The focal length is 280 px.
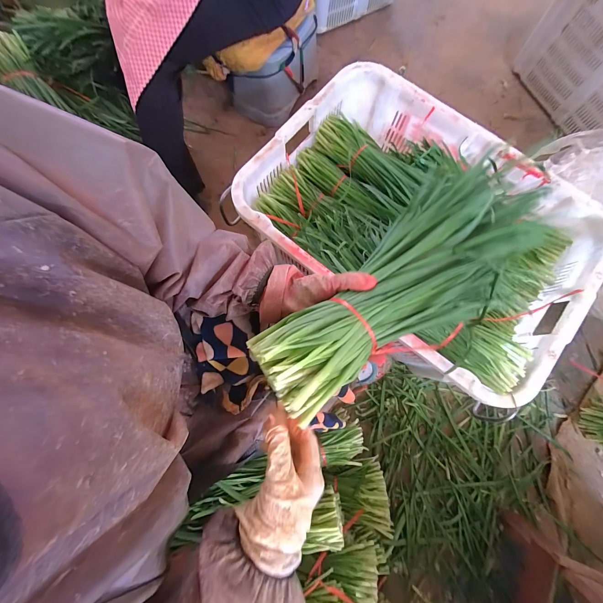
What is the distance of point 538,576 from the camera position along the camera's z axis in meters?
0.59

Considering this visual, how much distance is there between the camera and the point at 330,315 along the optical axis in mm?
284

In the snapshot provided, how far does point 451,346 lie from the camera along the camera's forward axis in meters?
0.51

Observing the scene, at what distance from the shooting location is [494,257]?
31.2 cm

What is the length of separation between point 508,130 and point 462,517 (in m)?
1.38

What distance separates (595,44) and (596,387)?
103.2 cm

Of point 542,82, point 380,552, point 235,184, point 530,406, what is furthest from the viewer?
point 542,82

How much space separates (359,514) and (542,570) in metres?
0.40

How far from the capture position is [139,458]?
15.1 cm

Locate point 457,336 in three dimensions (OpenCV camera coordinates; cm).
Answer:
(28.5, 6.4, 50.6)

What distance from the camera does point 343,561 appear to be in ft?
1.75

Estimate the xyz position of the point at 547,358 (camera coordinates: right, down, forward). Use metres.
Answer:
(0.438, 0.102, 0.493)

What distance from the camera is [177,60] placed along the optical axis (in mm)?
731

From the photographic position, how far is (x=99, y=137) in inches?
8.25

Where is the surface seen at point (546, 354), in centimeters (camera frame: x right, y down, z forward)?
(43.7, 9.4, 49.6)

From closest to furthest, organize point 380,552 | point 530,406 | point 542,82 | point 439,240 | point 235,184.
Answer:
point 439,240
point 235,184
point 380,552
point 530,406
point 542,82

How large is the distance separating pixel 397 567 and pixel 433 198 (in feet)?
2.87

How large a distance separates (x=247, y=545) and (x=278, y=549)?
0.086 ft

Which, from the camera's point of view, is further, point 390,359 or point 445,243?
point 390,359

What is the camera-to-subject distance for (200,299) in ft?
1.04

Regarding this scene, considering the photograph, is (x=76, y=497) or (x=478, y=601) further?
(x=478, y=601)

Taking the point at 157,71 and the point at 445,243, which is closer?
the point at 445,243

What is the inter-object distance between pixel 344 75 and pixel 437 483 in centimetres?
104.0
